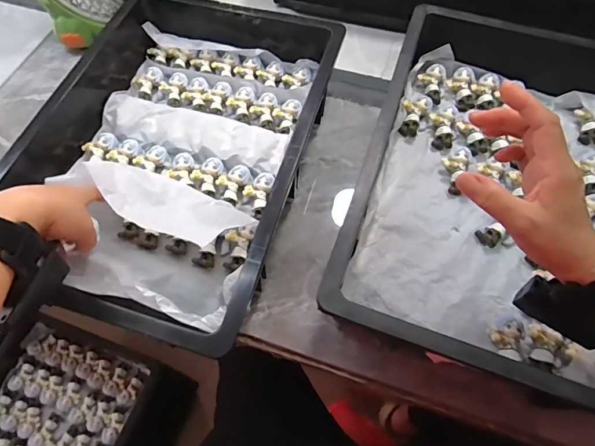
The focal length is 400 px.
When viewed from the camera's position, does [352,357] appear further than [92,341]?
No

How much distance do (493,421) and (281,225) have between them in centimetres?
30.0

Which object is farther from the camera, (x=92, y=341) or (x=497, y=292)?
(x=92, y=341)

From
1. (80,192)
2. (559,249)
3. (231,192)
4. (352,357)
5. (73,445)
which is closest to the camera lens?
(559,249)

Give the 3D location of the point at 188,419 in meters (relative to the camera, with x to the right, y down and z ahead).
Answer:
(-0.275, 0.490, 0.987)

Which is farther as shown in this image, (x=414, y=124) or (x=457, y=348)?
(x=414, y=124)

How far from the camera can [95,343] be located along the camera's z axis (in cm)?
77.8

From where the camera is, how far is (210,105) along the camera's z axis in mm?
552

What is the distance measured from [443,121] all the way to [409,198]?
0.121m

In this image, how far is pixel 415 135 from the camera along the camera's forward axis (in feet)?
1.788

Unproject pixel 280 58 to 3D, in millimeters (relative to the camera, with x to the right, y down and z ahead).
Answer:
(-26, -237, 580)

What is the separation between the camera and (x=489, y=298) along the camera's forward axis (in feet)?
1.452

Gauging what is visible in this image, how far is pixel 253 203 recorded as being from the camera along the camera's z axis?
1.608ft

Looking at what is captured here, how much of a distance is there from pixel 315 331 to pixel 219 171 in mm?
223

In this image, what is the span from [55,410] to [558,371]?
2.679ft

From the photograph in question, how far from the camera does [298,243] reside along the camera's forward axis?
487mm

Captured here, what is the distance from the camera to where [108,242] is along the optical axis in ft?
1.477

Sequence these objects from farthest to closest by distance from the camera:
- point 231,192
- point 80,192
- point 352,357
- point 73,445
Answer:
point 73,445, point 231,192, point 352,357, point 80,192

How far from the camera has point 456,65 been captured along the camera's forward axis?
0.576 meters

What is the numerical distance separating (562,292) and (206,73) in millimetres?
501

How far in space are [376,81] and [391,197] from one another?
0.220 meters

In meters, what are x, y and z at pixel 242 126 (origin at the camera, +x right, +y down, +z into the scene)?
(-0.072, -0.126, 0.521)

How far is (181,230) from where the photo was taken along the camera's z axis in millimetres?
370
